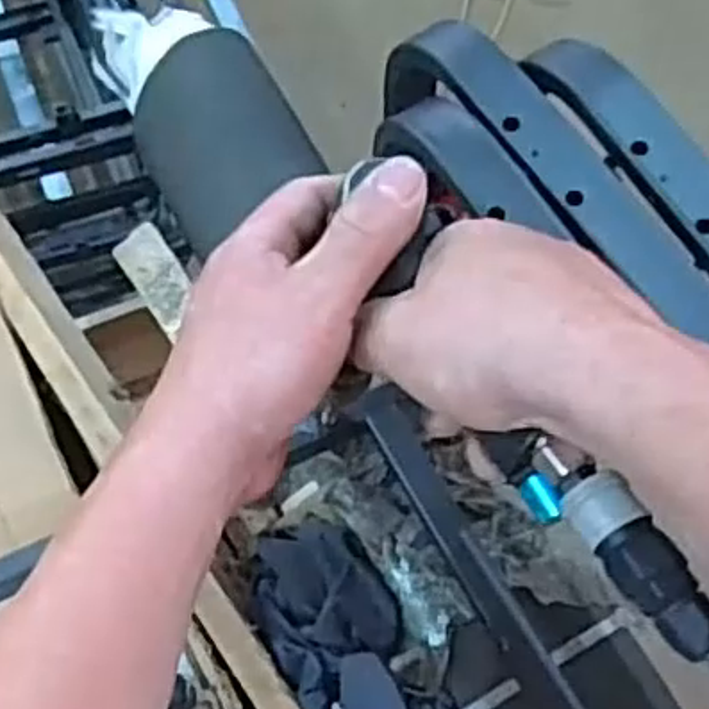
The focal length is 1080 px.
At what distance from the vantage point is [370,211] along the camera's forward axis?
0.418 m

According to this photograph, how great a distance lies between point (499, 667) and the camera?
595mm

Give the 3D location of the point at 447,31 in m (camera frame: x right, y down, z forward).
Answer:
(0.047, -0.172, 0.599)

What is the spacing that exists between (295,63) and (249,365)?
1.902 meters

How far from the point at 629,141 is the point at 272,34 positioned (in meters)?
1.768

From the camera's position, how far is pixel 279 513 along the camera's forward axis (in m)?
0.683

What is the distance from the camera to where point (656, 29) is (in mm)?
2027

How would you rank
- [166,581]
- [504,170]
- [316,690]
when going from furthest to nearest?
[316,690]
[504,170]
[166,581]

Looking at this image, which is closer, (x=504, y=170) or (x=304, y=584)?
(x=504, y=170)

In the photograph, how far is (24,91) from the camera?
165.1 cm

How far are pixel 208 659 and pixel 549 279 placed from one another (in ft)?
1.184

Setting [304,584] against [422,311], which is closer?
[422,311]

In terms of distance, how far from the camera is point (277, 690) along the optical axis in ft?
1.954

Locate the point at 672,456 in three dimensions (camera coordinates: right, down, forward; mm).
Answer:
(92, 31, 337)

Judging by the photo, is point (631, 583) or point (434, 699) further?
point (434, 699)

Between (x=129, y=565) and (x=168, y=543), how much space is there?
19 mm

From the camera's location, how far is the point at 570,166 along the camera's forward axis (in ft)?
1.777

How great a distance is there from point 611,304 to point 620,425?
0.046 metres

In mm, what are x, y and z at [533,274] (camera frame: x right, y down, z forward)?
(60, -27, 388)

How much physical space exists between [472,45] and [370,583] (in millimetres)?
302

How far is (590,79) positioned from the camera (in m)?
0.575

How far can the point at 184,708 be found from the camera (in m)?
0.635

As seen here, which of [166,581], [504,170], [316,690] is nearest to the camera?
[166,581]
